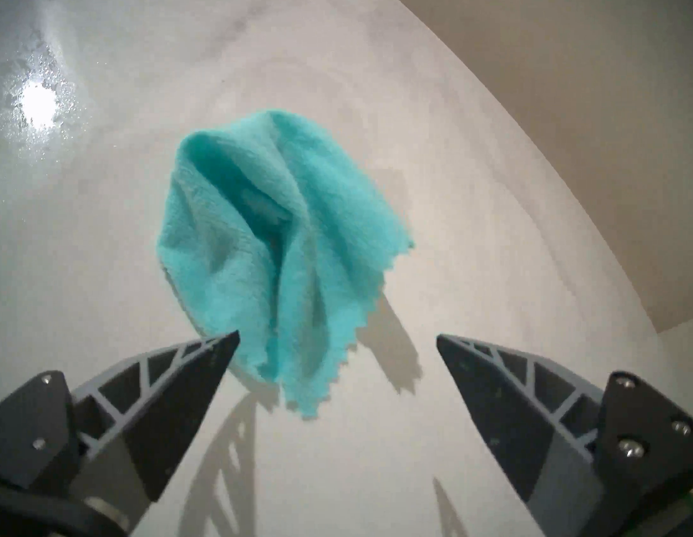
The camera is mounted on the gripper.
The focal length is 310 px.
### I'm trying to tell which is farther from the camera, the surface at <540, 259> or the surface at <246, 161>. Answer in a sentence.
The farther one is the surface at <540, 259>.

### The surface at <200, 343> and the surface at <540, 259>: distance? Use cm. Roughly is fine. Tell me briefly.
~39 centimeters

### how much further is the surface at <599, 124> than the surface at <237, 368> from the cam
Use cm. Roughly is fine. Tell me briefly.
Around 52 centimeters, I think.

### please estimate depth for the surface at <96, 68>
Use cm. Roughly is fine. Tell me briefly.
Approximately 15 centimeters.

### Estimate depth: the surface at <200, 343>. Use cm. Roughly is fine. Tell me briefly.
Somewhere near 9 centimeters.

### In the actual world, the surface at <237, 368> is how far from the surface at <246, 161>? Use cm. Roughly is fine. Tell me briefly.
Looks like 9 centimeters.

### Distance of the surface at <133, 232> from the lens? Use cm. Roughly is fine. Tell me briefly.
13 centimeters.

